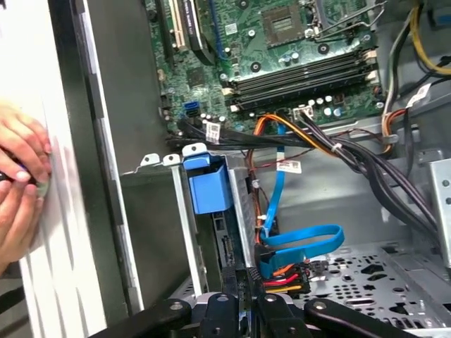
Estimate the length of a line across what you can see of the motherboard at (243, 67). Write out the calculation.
True span ≈ 24.8 cm
Edges: (157, 67), (377, 67)
Apparent span = 377 − 157 = 220 px
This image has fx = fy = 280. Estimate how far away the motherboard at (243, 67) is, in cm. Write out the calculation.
Depth = focal length × true span ÷ apparent span = 280 × 24.8 ÷ 220 = 31.6 cm
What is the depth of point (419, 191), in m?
0.21
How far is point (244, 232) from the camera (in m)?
0.20
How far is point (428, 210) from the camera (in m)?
0.19
